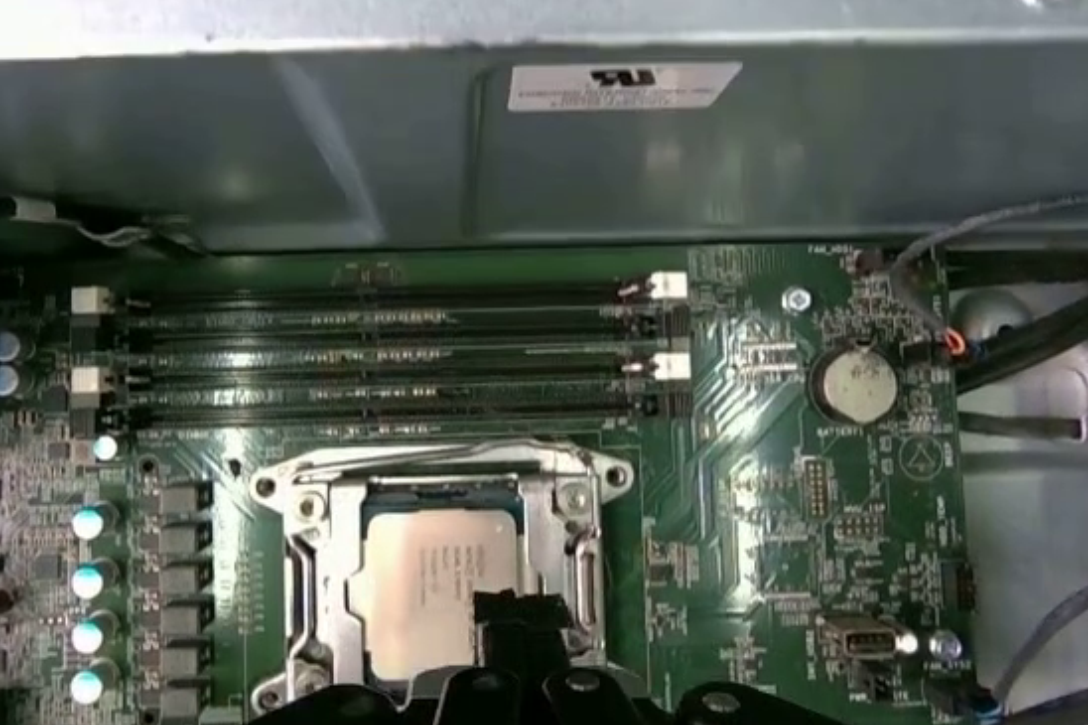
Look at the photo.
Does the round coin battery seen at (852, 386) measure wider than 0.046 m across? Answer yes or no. No.
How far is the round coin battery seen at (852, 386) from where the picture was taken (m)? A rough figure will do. 0.21 m.
